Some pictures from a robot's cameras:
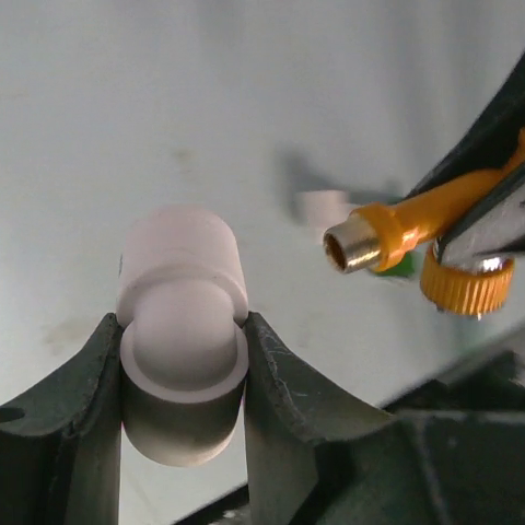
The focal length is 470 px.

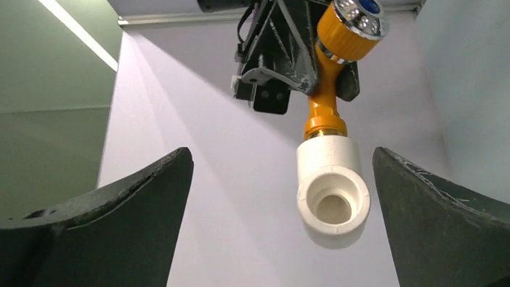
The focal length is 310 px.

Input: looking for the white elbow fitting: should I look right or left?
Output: right
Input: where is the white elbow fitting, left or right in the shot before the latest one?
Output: left
